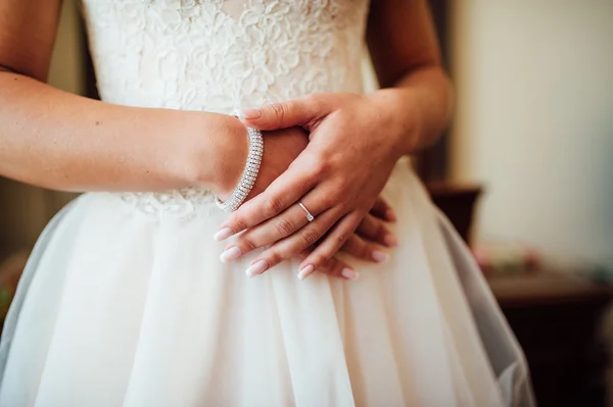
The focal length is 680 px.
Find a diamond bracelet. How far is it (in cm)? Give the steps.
Position in the image: (246, 172)
Endpoints: (230, 211), (261, 132)
Size in the image = √((261 - 230)² + (211 - 132)²) = 85 px
Real size ≈ 6.0 cm
Depth = focal length · real size / size in the image = 680 · 6.0 / 85 = 48.0 cm
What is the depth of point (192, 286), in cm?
50.2
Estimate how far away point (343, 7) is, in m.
0.55
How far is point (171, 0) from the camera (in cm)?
51.0
